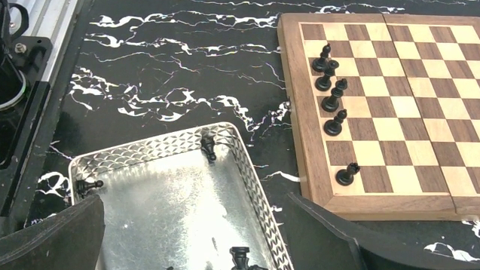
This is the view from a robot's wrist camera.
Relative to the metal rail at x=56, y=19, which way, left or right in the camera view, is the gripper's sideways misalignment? Right.
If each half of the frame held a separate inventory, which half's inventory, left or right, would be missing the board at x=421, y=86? Left.
